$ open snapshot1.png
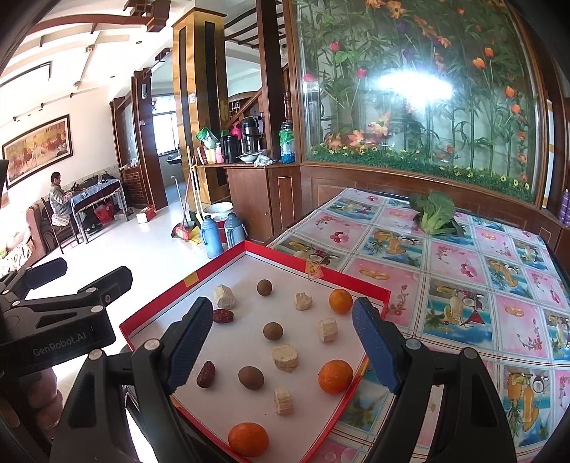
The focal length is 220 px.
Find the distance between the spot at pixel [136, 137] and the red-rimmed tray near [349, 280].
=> 383.2 cm.
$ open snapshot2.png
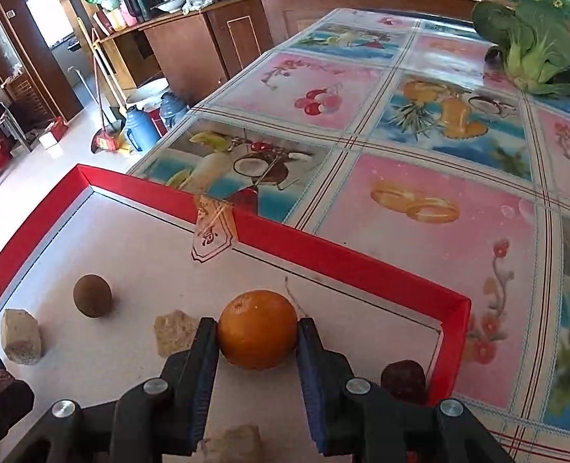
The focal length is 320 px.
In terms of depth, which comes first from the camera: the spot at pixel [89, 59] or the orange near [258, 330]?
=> The orange near [258, 330].
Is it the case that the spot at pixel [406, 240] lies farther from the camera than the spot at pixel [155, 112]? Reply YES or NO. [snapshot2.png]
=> NO.
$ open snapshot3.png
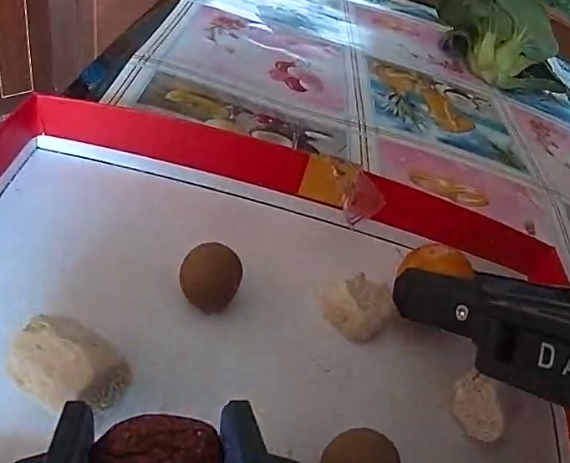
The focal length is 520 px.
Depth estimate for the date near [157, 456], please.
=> 10.1 cm.
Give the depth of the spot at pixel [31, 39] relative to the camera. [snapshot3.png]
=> 126.5 cm.
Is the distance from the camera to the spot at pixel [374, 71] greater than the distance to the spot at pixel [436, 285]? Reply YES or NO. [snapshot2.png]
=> YES.
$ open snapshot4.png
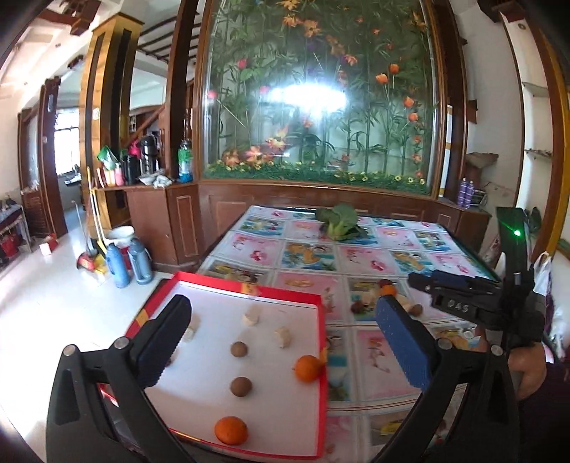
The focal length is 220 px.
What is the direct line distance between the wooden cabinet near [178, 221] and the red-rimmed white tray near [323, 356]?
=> 148.9 cm.
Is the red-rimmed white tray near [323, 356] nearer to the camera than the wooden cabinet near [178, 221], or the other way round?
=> The red-rimmed white tray.
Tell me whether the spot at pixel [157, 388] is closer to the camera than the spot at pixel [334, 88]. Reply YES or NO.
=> YES.
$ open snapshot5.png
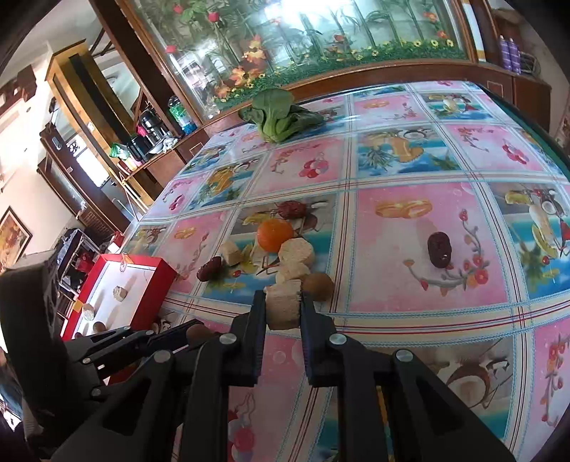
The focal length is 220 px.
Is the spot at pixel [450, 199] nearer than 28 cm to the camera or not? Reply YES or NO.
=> YES.
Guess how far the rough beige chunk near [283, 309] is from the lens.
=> 11.0 cm.
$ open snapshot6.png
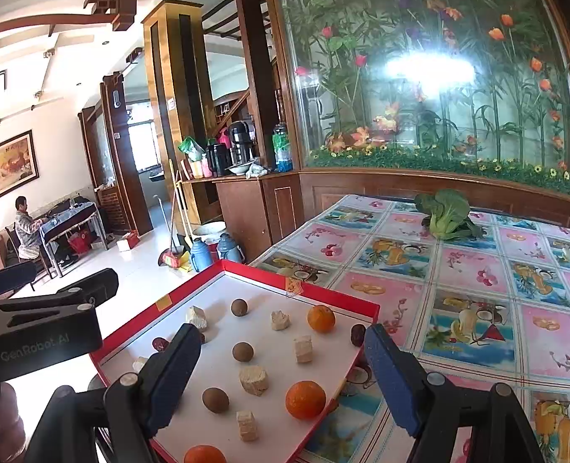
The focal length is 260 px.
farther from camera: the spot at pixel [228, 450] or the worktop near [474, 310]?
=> The worktop near [474, 310].
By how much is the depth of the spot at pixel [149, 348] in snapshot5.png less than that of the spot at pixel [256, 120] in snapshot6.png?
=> 144.5 cm.
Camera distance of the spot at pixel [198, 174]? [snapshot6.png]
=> 189.0 cm.
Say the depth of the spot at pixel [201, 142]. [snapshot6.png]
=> 205.3 cm.
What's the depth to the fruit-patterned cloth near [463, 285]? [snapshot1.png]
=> 27.8 cm.
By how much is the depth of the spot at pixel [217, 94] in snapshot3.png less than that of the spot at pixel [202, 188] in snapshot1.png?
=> 172.3 cm.
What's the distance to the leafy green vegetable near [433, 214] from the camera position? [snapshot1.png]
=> 42.1 cm.
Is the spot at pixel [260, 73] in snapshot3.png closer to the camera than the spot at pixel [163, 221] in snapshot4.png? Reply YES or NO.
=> YES.
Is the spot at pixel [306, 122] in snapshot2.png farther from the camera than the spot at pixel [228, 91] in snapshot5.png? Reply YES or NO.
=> NO.
